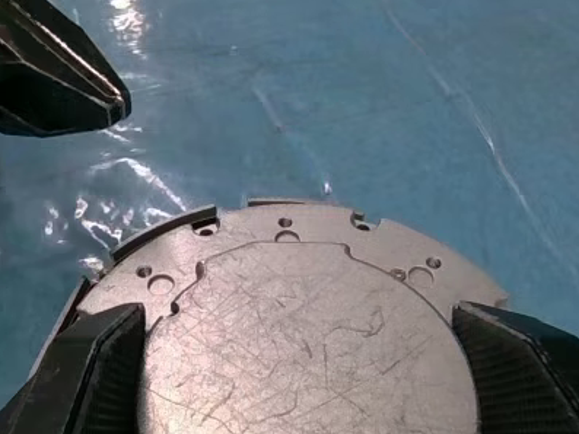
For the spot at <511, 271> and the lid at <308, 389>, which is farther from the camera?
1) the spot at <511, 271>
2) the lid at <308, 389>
1
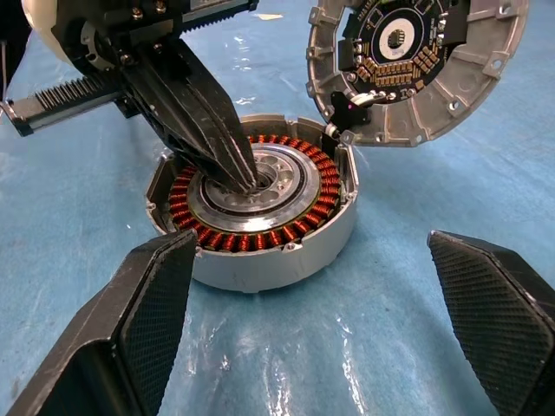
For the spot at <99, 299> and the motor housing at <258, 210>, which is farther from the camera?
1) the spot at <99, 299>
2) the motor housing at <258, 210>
2
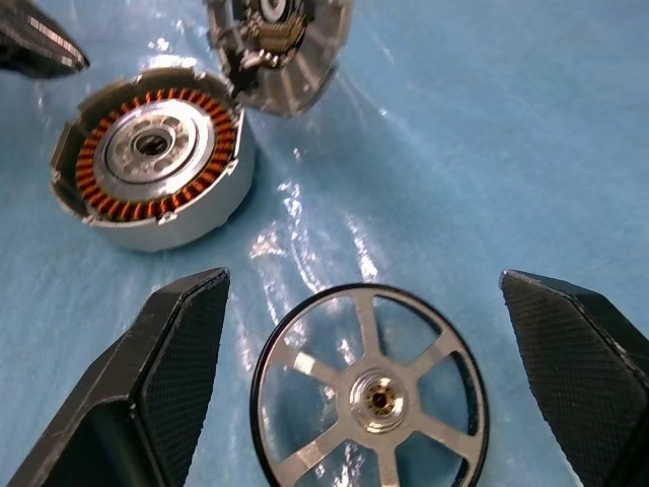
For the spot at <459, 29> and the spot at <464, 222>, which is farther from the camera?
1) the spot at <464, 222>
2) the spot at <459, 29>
2
